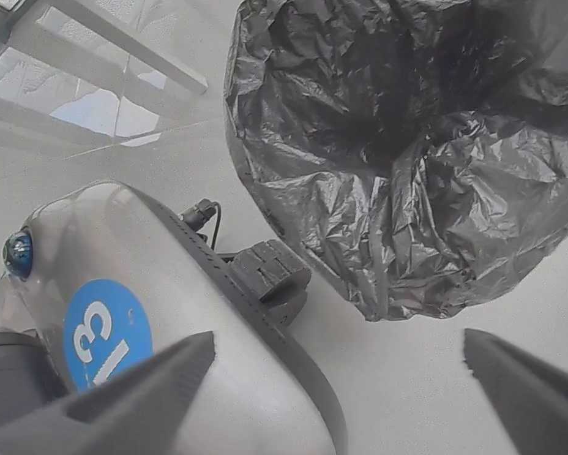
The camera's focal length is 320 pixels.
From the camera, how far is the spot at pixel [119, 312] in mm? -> 209
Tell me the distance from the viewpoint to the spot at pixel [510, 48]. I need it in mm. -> 135
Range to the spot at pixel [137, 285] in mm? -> 214
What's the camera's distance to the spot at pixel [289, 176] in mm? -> 173
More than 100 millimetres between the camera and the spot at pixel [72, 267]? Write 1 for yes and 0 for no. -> 1
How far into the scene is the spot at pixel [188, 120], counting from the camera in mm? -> 528
